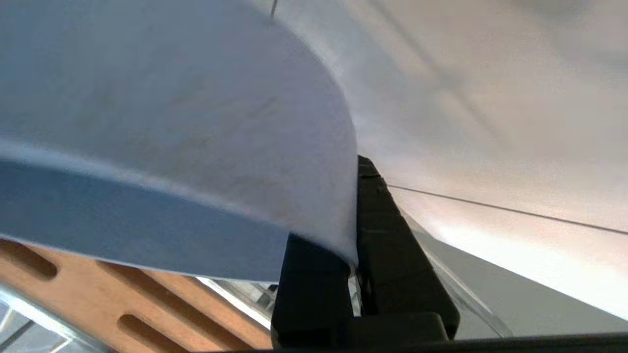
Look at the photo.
Going straight from the surface at column 379, row 150 to the surface at column 350, row 86 covers 12.7cm.
Comparing the surface at column 350, row 86 with the surface at column 379, row 150, the nearer to the camera is the surface at column 350, row 86.
